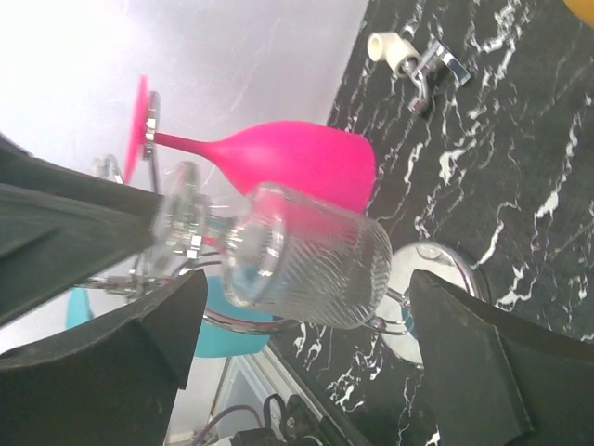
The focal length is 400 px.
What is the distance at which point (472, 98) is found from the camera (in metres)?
0.45

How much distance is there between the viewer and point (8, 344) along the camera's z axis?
59.7cm

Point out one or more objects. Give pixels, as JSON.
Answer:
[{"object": "clear glass", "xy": [317, 255]}, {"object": "pink glass", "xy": [290, 153]}]

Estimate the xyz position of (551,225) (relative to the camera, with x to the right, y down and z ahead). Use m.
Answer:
(0.237, 0.002, 0.362)

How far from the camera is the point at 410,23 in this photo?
1.793 ft

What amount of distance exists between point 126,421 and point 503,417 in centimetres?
7.7

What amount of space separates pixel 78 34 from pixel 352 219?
0.49m

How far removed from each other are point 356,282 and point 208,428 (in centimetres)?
70.3

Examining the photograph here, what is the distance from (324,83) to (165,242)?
1.903 feet

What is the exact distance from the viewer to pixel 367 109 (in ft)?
1.95

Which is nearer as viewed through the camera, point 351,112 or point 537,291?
point 537,291

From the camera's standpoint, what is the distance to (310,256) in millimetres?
194

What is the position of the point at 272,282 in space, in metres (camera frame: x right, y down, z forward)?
(-0.011, 0.027, 0.186)

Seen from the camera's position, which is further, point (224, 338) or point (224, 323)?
point (224, 338)

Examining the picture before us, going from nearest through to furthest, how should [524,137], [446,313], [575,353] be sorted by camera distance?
[575,353]
[446,313]
[524,137]

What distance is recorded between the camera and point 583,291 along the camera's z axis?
333 millimetres

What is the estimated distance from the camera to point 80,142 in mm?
562

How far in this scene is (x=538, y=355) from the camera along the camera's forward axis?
67 millimetres
